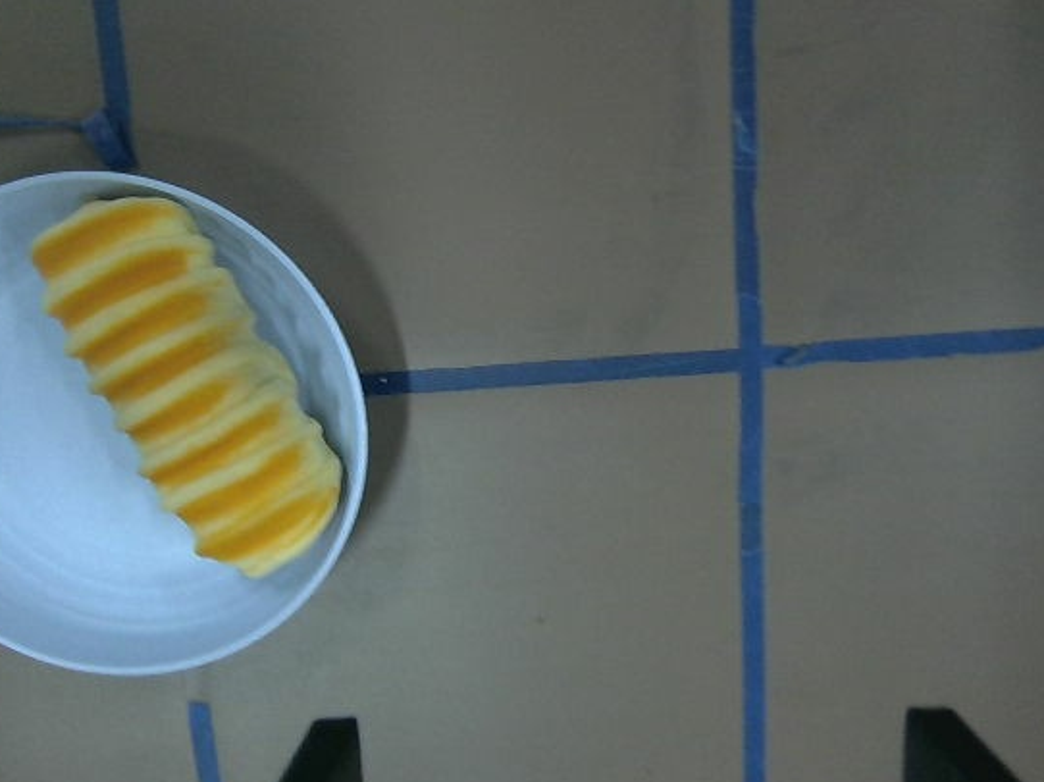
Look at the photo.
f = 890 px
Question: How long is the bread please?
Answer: 0.148 m

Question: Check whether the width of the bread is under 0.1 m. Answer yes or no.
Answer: yes

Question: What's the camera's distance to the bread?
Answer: 0.319 m

